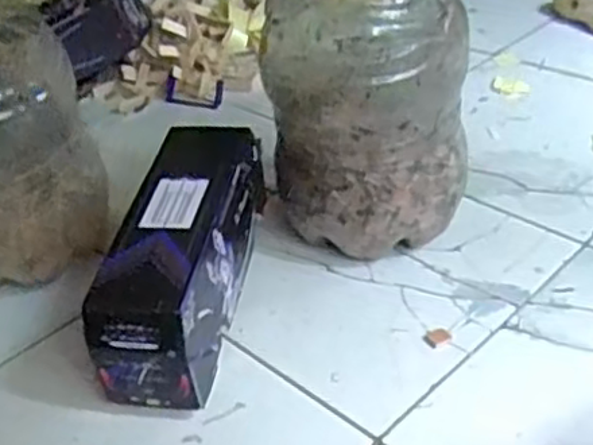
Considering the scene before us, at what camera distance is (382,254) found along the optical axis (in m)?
1.028

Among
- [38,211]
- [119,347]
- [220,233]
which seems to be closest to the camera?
[119,347]

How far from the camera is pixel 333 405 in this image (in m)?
0.857

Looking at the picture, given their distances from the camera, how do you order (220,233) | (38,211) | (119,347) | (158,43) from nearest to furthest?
(119,347), (220,233), (38,211), (158,43)

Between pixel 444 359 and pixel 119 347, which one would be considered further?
pixel 444 359

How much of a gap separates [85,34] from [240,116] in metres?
0.293

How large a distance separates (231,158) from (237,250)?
0.105m

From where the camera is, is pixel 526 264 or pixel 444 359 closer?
pixel 444 359

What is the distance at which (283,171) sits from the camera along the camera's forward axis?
101.2 cm

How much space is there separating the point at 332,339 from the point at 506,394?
19.7cm

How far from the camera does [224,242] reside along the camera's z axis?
89.9cm

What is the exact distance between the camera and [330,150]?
3.017 feet

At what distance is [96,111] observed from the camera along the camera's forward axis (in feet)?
4.551

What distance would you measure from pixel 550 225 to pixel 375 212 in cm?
24.5

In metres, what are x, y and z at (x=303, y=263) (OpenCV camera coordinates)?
(0.009, 0.051, 1.024)

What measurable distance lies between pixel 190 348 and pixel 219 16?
887 millimetres

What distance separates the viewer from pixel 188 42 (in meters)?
1.475

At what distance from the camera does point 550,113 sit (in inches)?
49.59

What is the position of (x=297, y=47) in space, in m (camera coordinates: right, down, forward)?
(0.001, -0.182, 0.866)

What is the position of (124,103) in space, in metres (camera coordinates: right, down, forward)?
(-0.294, -0.204, 1.412)

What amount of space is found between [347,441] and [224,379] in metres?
0.149

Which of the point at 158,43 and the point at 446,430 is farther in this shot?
the point at 158,43

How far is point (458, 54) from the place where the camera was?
0.910 metres
